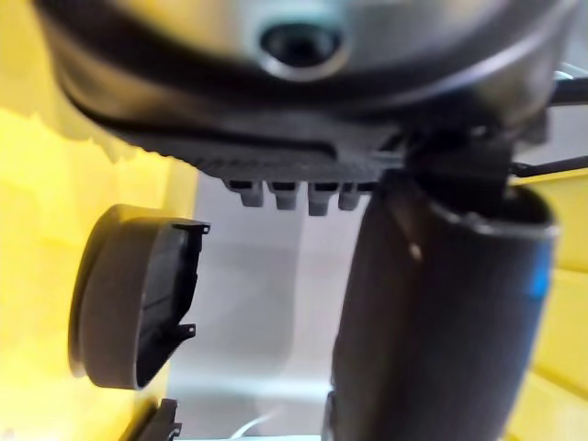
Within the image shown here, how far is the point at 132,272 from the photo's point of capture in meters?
0.178

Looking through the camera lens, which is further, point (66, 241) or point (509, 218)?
point (66, 241)

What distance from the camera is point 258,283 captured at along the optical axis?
585mm

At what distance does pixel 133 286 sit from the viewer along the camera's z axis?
17.6 centimetres

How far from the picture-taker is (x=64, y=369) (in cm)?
17.0

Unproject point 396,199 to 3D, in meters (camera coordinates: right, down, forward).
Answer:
(0.017, -0.006, 0.051)

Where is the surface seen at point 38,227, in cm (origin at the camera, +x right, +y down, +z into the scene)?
(-13.5, -0.4, 13.7)

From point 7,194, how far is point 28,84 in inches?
1.98

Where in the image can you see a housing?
[129, 302]

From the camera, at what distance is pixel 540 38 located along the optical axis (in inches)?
1.49

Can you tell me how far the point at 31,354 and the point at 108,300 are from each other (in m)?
0.044

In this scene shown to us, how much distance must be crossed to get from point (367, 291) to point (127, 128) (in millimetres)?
58

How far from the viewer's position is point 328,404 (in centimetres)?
8.2

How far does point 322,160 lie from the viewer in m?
0.062

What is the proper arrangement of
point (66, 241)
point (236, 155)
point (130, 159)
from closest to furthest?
point (236, 155)
point (66, 241)
point (130, 159)

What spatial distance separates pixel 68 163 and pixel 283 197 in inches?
5.04

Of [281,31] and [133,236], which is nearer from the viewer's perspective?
[281,31]

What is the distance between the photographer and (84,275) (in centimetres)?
17.9
